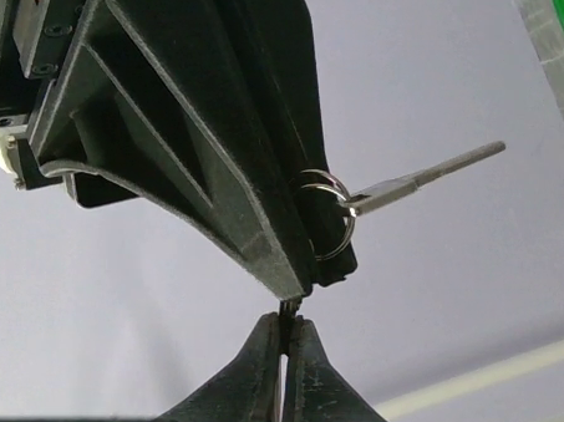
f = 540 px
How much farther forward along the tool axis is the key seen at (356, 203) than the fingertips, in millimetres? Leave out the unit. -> 10
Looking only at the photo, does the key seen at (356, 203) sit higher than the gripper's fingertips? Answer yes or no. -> Yes
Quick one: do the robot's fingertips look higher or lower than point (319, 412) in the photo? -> Higher
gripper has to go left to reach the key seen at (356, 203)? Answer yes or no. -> No
